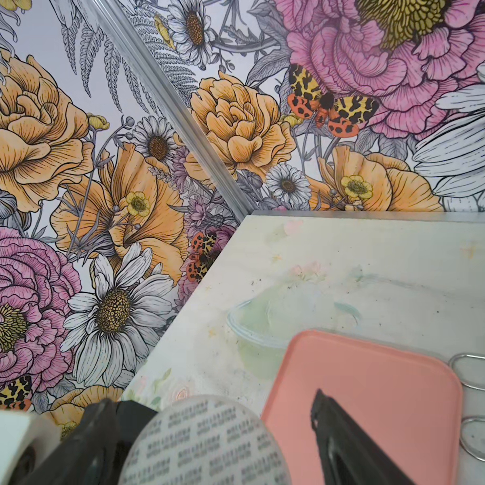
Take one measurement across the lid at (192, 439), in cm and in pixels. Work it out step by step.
True span ≈ 4.7 cm
Opposite edges: (136, 439), (275, 439)
Apparent span = 275 - 136 = 139 px
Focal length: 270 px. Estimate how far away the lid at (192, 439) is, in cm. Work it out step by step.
Distance = focal length × true span / apparent span = 270 × 4.7 / 139 = 9.1 cm
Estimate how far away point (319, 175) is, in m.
0.596
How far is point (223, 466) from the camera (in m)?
0.084
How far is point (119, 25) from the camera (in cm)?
59.0
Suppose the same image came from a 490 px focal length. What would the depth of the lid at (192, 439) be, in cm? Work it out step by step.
Distance = focal length × true span / apparent span = 490 × 4.7 / 139 = 16.6 cm
